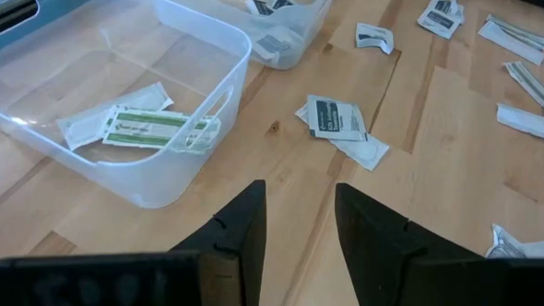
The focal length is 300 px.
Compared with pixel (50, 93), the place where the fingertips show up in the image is lower.
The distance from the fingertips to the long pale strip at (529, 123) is 35.4 cm.
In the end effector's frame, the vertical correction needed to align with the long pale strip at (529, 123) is 3.7 cm down.
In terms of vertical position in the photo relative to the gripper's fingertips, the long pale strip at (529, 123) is further up.
